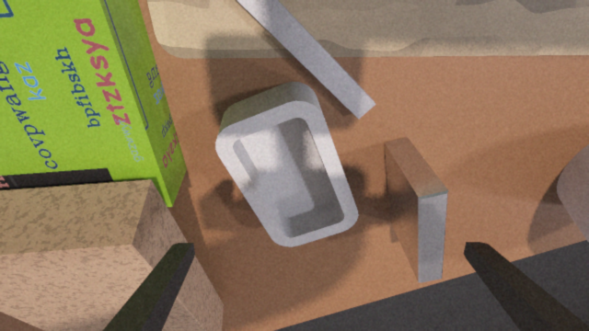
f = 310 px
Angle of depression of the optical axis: 55°
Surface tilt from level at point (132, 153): 0°
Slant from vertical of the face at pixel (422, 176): 0°
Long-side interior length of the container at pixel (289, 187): 6.5 cm
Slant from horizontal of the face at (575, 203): 76°
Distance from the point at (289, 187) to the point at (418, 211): 6.5 cm
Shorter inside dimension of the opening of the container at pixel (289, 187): 3.3 cm
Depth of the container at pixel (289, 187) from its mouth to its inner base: 1.5 cm
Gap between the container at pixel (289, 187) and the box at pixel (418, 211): 2.2 cm
